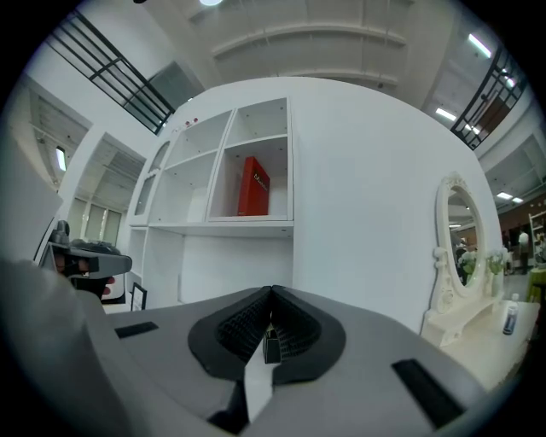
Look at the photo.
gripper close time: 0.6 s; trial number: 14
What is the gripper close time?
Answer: 0.6 s
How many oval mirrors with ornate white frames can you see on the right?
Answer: There is one ornate oval mirror.
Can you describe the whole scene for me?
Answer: A gripper with dark, ridged jaws points toward a white wall with built-in shelves, one of which holds a red book-like item. To the right is an ornate white vanity with an oval mirror, a bottle and some flowers. Above, there is a high white ceiling with lights and dark metal railings or lattice panels.
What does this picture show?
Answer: It shows a fisheye view from a gripper facing white shelves with a red book-like object, beside a white vanity with a mirror.
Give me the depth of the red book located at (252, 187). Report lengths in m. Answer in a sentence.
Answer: Looking through the camera, the red book located at (252, 187) is about 0.450m away.
